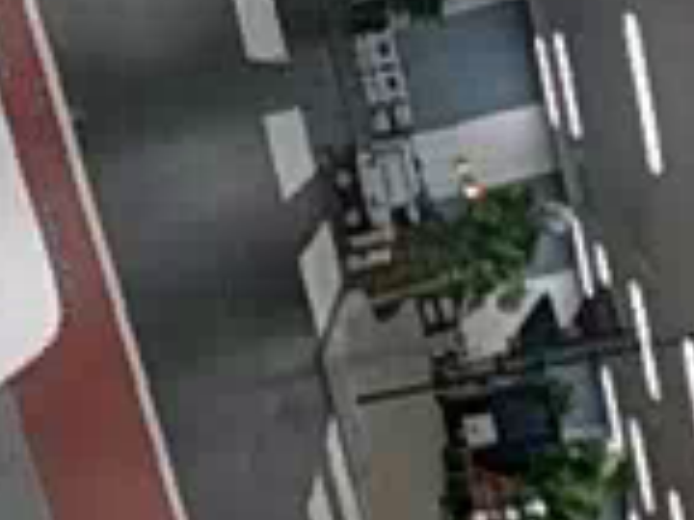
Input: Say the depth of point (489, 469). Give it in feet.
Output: approximately 42.6 feet
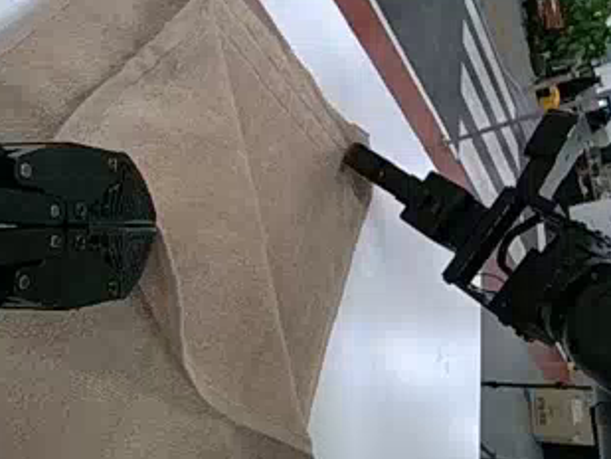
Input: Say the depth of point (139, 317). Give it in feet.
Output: approximately 0.8 feet
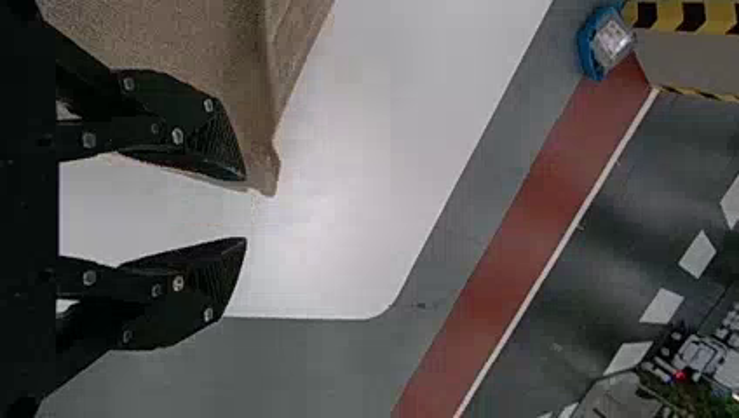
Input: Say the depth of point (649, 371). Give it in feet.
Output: approximately 22.5 feet
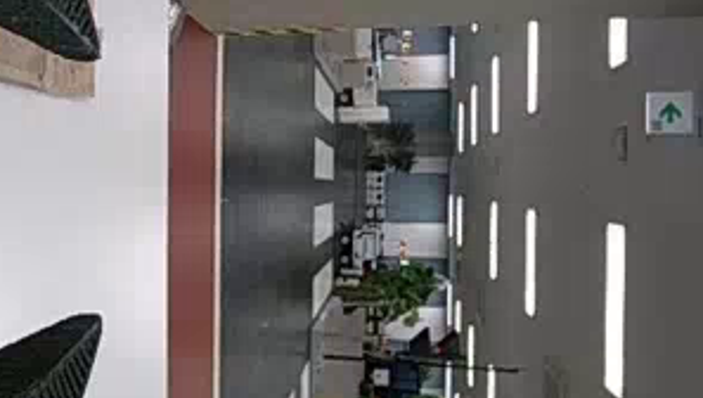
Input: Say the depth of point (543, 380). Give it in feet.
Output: approximately 19.1 feet
